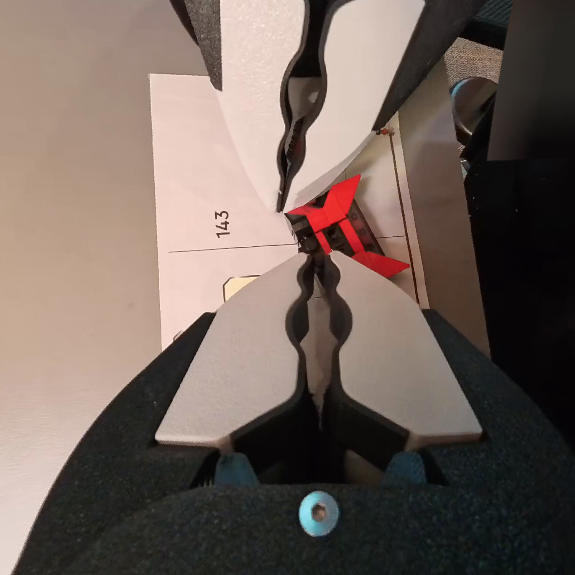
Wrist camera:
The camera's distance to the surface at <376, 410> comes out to 2.7 inches.
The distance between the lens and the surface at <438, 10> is 3.9 inches.
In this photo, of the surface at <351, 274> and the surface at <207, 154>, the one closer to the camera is the surface at <351, 274>.
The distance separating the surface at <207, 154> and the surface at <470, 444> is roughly 6.3 inches.
